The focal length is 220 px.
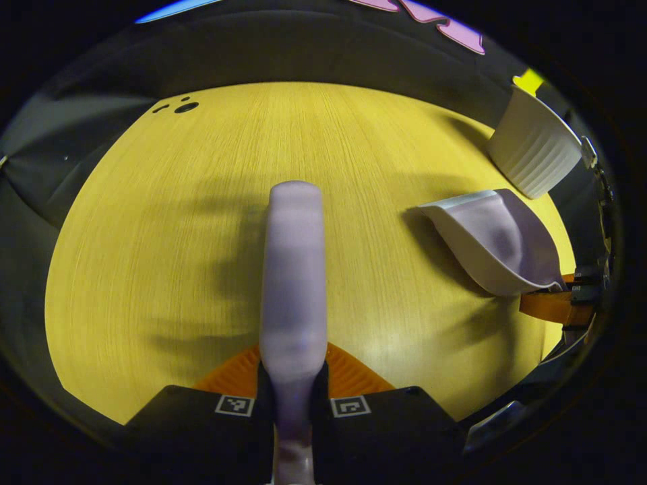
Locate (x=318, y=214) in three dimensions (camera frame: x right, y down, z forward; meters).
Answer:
(-0.003, -0.020, 0.133)

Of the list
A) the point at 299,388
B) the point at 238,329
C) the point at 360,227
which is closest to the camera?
the point at 299,388

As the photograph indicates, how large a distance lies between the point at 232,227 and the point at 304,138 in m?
0.161

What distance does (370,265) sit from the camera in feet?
0.582

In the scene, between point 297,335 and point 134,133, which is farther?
point 134,133

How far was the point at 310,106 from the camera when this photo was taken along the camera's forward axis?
29.1 cm

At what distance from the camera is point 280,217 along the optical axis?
126 millimetres

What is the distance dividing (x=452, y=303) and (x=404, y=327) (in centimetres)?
6.1

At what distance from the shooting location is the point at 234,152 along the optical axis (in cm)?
21.8

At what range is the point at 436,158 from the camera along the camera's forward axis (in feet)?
0.875

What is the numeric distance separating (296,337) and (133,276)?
0.537 feet

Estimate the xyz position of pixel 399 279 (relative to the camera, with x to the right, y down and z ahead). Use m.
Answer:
(0.066, 0.036, 0.176)

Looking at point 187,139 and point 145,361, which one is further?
point 187,139

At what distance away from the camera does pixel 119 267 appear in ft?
0.447

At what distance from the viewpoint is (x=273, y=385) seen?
88 mm

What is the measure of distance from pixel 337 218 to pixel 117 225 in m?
0.239

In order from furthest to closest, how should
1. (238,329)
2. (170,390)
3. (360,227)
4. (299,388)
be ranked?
(360,227), (238,329), (299,388), (170,390)

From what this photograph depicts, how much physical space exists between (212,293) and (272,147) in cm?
19.3

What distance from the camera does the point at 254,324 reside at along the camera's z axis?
0.470ft

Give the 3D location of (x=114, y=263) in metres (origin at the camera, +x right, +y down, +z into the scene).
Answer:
(-0.203, 0.023, 0.137)

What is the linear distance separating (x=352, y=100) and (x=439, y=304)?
1.328 ft

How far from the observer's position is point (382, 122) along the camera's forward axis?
293 millimetres

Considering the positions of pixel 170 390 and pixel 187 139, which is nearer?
pixel 170 390
